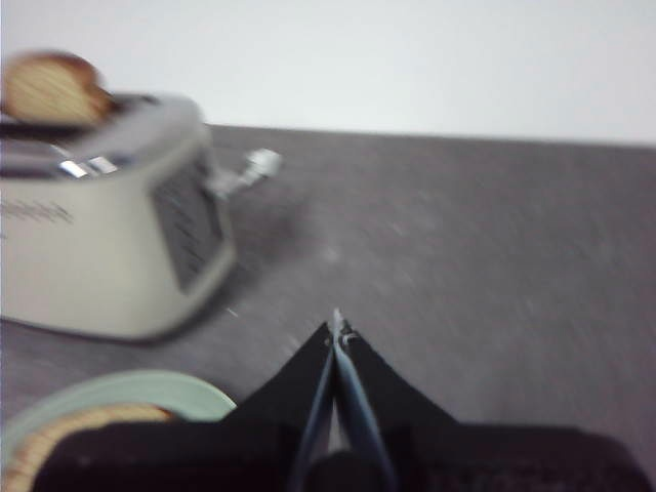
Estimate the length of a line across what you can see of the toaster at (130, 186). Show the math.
Real size ≈ 20.8 cm
Edges: (130, 95), (130, 338)
Size in the image = 338 - 95 = 243 px
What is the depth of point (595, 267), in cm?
46.0
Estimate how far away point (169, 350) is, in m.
0.403
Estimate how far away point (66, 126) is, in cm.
36.6
